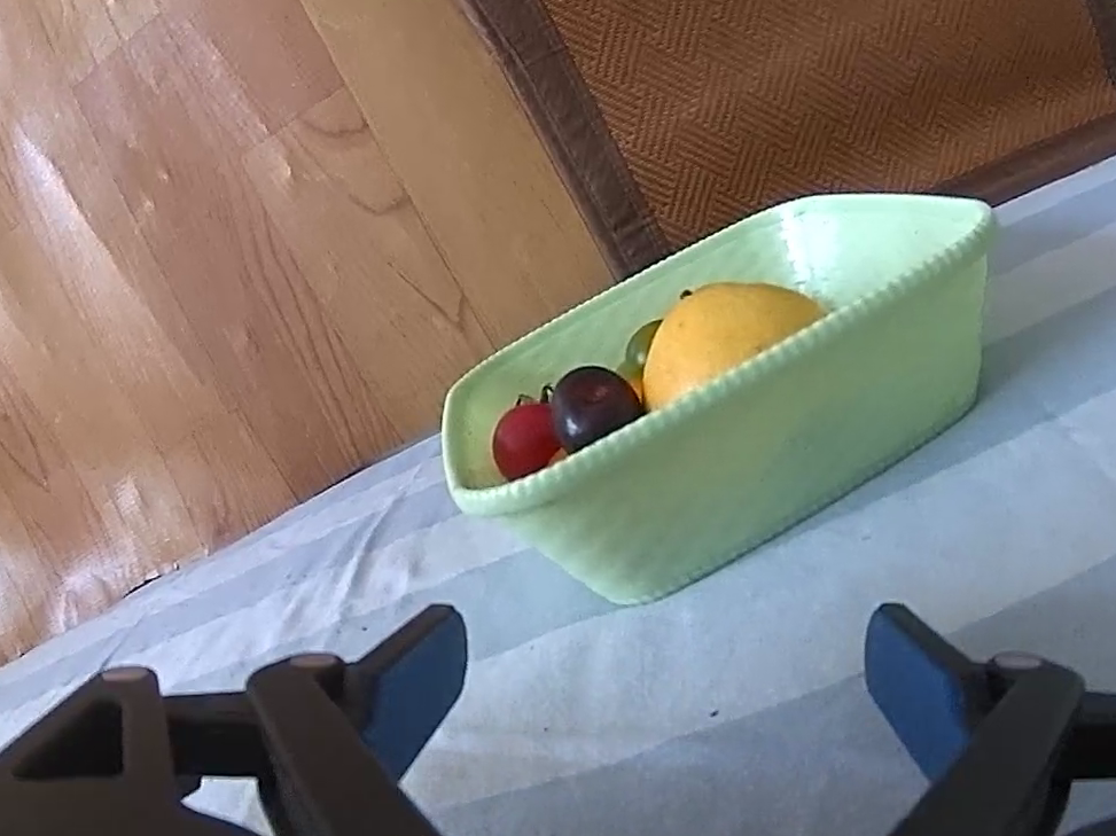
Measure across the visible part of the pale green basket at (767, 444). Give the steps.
True span ≈ 14.4 cm
Opposite edges: (501, 519), (988, 246)
Span in the image = √((988 - 501)² + (519 - 246)²) = 558 px
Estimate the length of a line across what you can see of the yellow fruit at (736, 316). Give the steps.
True span ≈ 4.5 cm
Opposite edges: (643, 369), (787, 288)
Span in the image = √((787 - 643)² + (369 - 288)²) = 165 px
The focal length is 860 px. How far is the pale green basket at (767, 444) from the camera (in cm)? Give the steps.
Depth = focal length × true span / span in the image = 860 × 14.4 / 558 = 22.2 cm
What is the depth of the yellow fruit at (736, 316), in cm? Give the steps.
Depth = focal length × true span / span in the image = 860 × 4.5 / 165 = 23.5 cm
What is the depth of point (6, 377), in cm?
52.6
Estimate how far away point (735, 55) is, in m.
0.465
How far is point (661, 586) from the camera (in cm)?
23.2
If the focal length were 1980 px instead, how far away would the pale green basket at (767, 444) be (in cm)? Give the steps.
Depth = focal length × true span / span in the image = 1980 × 14.4 / 558 = 51.1 cm
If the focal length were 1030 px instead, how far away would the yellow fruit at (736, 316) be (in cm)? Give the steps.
Depth = focal length × true span / span in the image = 1030 × 4.5 / 165 = 28.1 cm
